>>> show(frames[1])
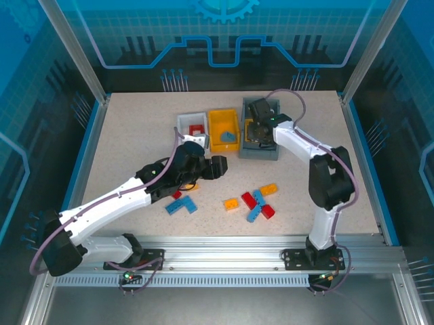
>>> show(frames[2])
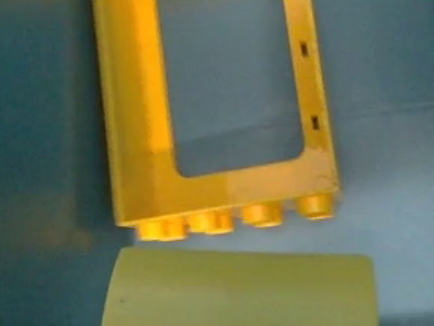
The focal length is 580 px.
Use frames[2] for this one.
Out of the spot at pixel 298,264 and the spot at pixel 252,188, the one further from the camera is the spot at pixel 252,188.
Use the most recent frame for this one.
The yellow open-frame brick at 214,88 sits 199 millimetres from the camera.
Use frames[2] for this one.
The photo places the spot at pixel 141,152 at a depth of 190 millimetres.
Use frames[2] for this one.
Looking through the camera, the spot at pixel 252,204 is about 165 millimetres away.
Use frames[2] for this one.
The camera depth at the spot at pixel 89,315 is 158 millimetres.
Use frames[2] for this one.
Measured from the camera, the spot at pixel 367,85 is 191 millimetres away.
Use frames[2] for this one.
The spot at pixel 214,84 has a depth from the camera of 199 millimetres.
